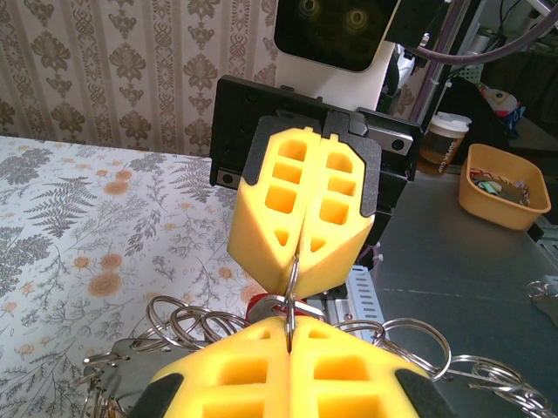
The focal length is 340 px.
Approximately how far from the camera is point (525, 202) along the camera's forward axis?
747 millimetres

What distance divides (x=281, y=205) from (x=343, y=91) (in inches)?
2.88

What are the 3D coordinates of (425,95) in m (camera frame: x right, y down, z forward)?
(0.304, -0.242, 0.713)

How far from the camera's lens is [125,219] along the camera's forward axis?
1.817 ft

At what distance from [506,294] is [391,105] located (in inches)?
17.74

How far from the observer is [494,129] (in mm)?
1066

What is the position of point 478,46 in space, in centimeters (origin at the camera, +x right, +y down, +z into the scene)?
(37.9, -31.5, 64.9)

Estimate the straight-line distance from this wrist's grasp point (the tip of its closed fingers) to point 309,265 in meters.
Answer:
0.022

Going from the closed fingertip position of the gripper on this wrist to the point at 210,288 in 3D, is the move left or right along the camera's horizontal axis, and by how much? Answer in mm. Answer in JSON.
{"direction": "left", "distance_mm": 102}

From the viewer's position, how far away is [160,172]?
2.190ft

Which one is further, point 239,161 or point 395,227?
point 395,227

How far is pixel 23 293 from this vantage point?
42.7 centimetres

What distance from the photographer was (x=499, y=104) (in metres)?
1.186

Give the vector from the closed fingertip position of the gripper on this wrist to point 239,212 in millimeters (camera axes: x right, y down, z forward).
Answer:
(-17, -33, 25)

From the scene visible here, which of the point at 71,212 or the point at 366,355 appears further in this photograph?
the point at 71,212

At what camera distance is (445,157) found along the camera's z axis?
2.592 ft

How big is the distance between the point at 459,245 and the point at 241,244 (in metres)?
0.619

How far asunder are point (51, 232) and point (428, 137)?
2.502 feet

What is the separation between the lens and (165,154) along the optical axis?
717 millimetres

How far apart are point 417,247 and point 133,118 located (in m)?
0.640

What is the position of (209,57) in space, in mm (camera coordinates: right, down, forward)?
(-142, -299, 662)

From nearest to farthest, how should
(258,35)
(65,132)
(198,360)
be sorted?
(198,360)
(258,35)
(65,132)

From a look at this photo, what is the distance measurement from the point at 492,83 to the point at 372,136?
1.485 meters

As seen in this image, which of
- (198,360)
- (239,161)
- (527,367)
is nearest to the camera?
(198,360)

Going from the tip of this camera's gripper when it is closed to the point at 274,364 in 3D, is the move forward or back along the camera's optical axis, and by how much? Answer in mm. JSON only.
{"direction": "back", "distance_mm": 27}

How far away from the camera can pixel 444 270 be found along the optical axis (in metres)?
0.574

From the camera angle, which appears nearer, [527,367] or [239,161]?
[239,161]
